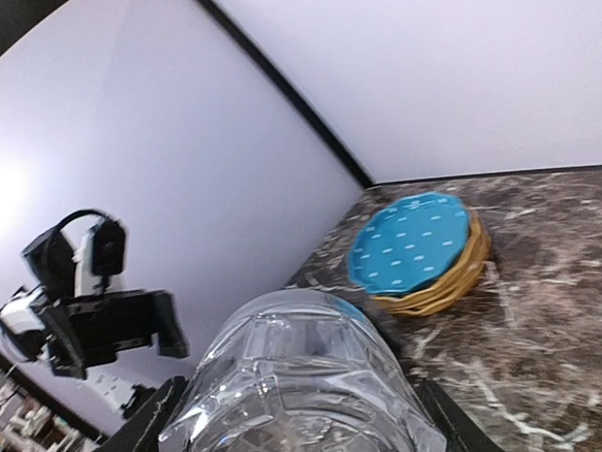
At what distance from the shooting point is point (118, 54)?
0.714 metres

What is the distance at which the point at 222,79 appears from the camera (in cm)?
82.8

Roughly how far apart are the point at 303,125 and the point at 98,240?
0.725 metres

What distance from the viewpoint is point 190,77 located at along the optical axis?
2.606 ft

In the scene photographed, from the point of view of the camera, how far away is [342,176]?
3.195 ft

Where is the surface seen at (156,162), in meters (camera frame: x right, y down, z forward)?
(-0.337, -0.148, 0.771)

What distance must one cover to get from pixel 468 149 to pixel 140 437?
68.8 cm

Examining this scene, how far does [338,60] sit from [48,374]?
3.259 ft

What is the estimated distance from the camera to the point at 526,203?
1.520ft

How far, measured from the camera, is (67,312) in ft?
0.910

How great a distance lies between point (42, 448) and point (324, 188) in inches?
56.89

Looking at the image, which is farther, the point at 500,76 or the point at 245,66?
the point at 245,66

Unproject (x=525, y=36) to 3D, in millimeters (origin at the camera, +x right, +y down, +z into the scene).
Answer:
(304, -255, 365)

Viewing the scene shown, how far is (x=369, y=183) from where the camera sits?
982 mm

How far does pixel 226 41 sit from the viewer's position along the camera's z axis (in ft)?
2.711

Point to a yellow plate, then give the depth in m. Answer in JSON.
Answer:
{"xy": [444, 283], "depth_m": 0.416}

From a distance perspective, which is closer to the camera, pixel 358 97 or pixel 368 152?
pixel 358 97

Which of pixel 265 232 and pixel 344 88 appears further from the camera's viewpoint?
pixel 265 232
